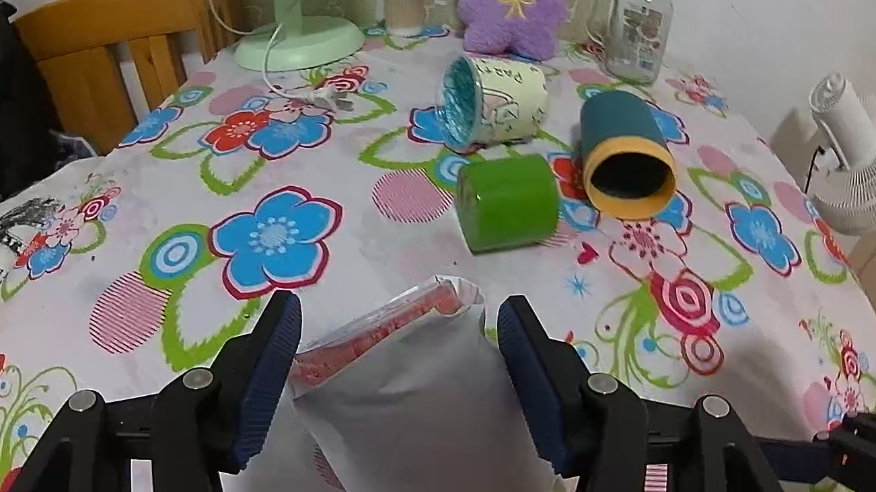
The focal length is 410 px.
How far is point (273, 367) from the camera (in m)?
0.094
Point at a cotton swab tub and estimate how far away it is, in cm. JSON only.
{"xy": [404, 6], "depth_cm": 51.5}
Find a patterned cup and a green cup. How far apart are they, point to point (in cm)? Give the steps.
Patterned cup: at (494, 103), depth: about 28.3 cm
Green cup: at (507, 204), depth: about 21.0 cm
Gap across the image: about 7.0 cm
Depth gap = 28.3 - 21.0 = 7.3 cm
Distance = sqrt(gap across the image^2 + depth gap^2) = sqrt(7.0^2 + 7.3^2) = 10.1 cm
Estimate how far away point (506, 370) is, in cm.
10.5
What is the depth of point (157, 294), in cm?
21.4
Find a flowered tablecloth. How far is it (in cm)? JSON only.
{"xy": [285, 140], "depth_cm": 33.7}
